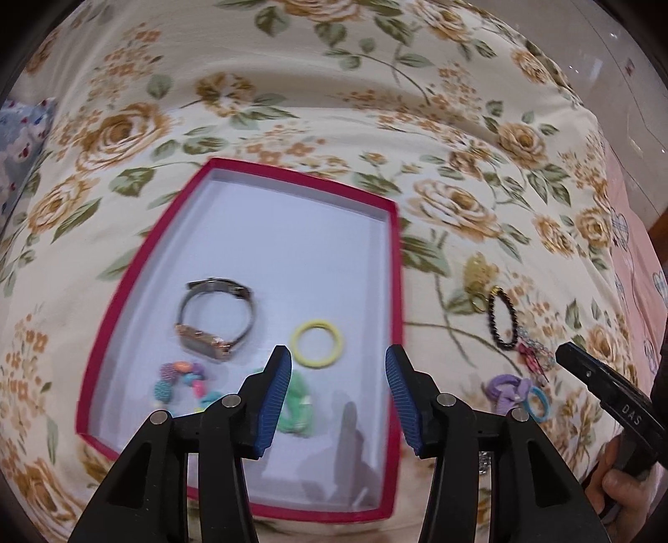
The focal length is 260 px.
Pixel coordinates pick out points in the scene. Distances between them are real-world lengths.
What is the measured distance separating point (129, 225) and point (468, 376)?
380mm

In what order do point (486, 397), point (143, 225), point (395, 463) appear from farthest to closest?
1. point (143, 225)
2. point (486, 397)
3. point (395, 463)

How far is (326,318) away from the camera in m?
0.204

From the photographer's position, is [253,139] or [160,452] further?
[253,139]

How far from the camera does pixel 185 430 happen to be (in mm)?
64

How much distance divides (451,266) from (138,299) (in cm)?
30.8

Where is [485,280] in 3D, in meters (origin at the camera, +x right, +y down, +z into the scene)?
(0.172, -0.006, 0.266)

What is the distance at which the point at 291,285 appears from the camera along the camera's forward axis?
21.1 cm

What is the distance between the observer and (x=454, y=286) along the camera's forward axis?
0.254m

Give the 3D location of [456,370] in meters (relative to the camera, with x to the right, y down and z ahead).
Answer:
(0.105, 0.074, 0.202)

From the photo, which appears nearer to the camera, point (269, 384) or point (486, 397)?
point (269, 384)

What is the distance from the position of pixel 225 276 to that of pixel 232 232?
5.0 centimetres

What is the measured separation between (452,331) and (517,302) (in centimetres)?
12.2

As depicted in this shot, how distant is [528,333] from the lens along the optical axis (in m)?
0.241

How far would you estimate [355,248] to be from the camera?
0.250m

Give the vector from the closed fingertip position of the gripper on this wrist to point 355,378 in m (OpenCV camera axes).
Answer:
(0.013, 0.034, 0.053)

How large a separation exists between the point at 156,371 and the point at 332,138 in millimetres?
363

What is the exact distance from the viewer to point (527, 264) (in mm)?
303

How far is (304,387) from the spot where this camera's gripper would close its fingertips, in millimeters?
49

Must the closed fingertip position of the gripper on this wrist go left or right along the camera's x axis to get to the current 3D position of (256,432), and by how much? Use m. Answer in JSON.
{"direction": "left", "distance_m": 0.026}

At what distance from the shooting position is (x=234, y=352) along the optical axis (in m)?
0.169

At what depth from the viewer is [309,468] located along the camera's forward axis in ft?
0.458

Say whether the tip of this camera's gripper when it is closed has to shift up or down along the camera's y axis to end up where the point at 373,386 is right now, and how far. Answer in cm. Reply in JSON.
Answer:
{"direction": "down", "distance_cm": 4.2}

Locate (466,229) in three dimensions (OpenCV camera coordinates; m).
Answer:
(0.167, -0.073, 0.301)

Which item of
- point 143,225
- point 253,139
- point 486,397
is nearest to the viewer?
point 486,397

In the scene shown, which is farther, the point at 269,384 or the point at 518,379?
the point at 518,379

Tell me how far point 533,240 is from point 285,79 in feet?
1.628
